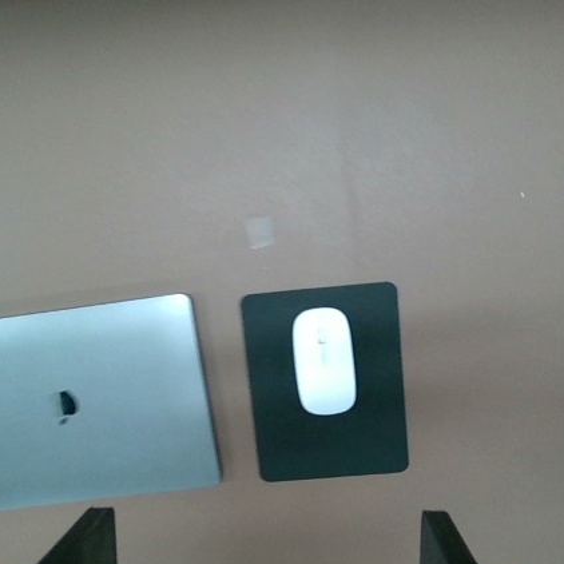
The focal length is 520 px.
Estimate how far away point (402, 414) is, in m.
0.551
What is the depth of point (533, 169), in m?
0.508
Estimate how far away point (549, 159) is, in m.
0.506
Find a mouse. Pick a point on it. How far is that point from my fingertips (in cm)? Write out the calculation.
Where the fingertips would meet: at (269, 522), depth ≈ 16.4 cm
Mouse: at (322, 353), depth ≈ 54.4 cm
Ahead = object depth − fingertip depth = 54.4 − 16.4 = 38.0 cm
Right of the fingertips ≈ 3.2 cm
Down from the fingertips ≈ -3.4 cm
Straight-line distance = √(ahead² + right² + down²) = √(38.0² + 3.2² + (-3.4)²) = 38.3 cm
